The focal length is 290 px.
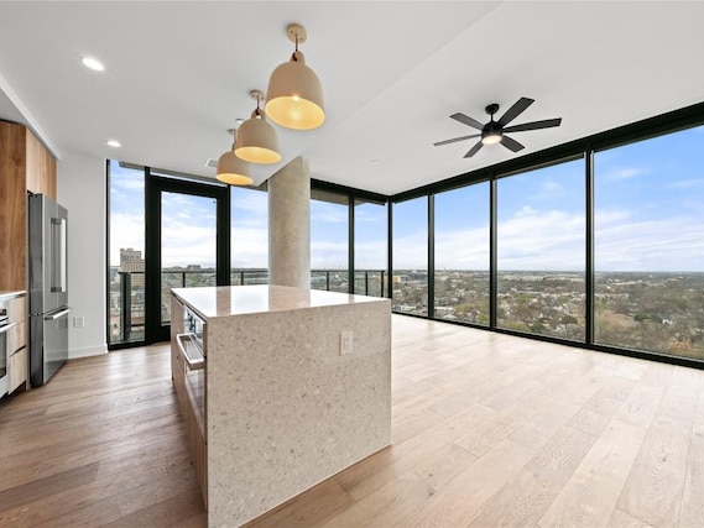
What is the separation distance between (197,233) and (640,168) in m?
5.96

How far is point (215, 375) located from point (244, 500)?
59cm

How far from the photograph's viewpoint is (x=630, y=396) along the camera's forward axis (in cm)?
243

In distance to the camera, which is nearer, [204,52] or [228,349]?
[228,349]

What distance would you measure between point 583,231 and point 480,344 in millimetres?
2017

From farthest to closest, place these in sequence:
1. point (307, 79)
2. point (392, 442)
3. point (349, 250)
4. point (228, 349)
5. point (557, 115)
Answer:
point (349, 250), point (557, 115), point (392, 442), point (307, 79), point (228, 349)

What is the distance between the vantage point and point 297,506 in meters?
1.36

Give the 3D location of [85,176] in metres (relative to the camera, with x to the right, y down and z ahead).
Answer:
(-3.32, -1.09, 3.70)

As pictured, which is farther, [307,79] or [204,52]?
[204,52]

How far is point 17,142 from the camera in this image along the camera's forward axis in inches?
104

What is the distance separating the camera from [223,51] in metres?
1.90

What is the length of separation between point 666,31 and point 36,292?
5.50m

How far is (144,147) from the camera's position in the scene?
3450 millimetres

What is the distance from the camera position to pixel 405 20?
5.34 ft

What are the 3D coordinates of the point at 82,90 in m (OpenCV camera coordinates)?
(-2.10, -1.35, 2.31)

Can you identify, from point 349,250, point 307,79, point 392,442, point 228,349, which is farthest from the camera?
point 349,250

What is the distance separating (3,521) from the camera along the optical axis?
1.30 meters

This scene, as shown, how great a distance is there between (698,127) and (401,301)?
16.3ft

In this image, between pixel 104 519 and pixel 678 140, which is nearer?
pixel 104 519

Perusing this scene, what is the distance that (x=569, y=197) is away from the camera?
13.2 ft

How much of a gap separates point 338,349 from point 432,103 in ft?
8.74

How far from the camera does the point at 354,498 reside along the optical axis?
4.58 ft

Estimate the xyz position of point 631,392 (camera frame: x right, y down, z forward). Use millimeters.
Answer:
(2403, 1108, 2493)
